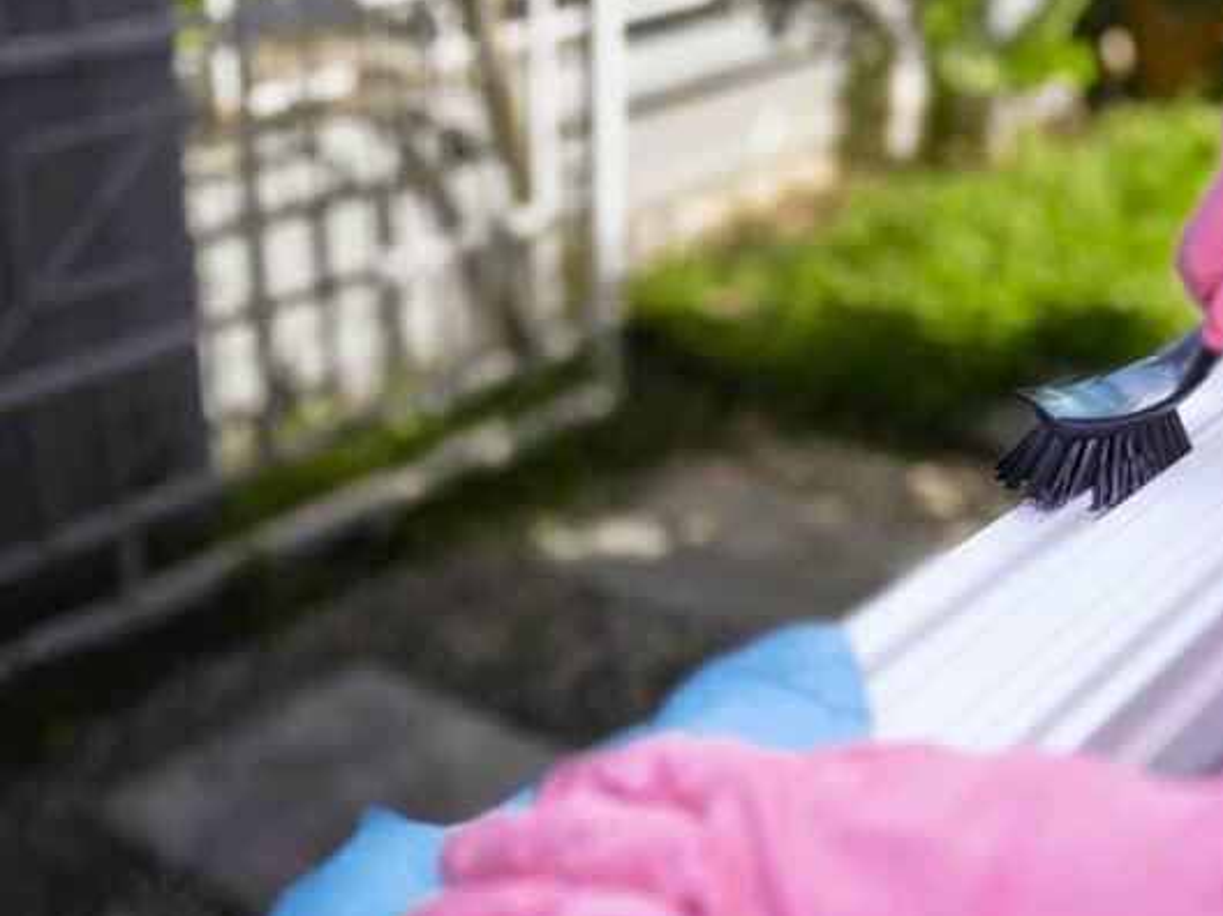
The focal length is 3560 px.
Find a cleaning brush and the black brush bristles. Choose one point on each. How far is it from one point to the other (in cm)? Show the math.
Cleaning brush: pixel (1108, 429), depth ~ 138.7 cm
Black brush bristles: pixel (1094, 459), depth ~ 137.6 cm
Gap in the image plane ~ 1.3 cm
Depth gap = 138.7 - 137.6 = 1.1 cm
Straight-line distance = sqrt(gap in the image plane**2 + depth gap**2) = sqrt(1.3**2 + 1.1**2) = 1.7 cm
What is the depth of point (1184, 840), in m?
1.029
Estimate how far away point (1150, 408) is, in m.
1.413
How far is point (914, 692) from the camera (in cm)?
127.9
